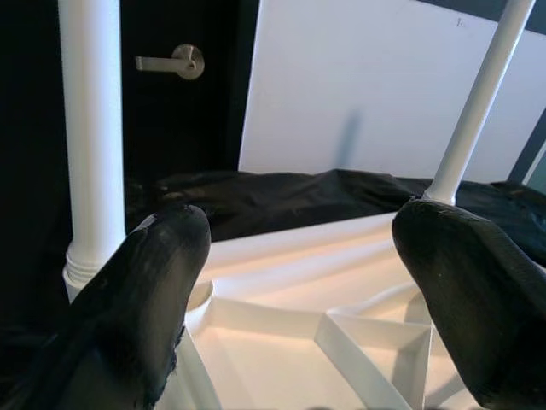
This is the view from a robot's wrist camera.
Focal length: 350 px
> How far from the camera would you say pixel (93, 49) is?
approx. 0.184 meters
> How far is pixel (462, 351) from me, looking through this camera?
approx. 0.073 meters
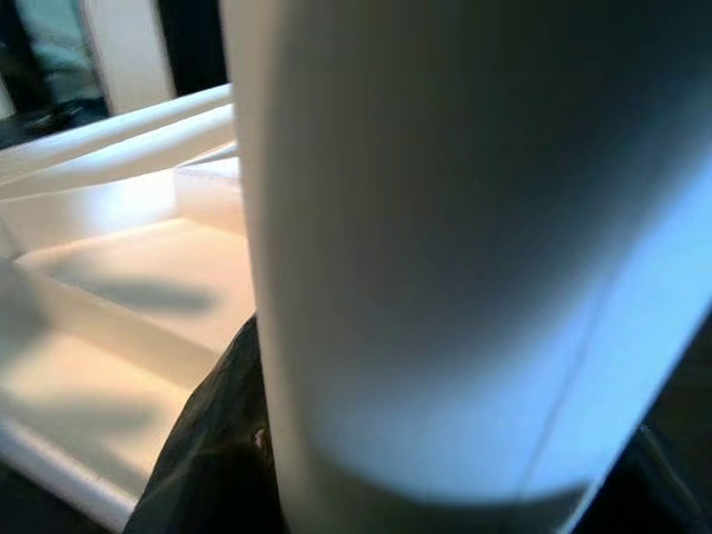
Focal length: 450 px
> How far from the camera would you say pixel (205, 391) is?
approx. 0.066 meters
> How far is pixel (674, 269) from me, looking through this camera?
approx. 0.049 meters
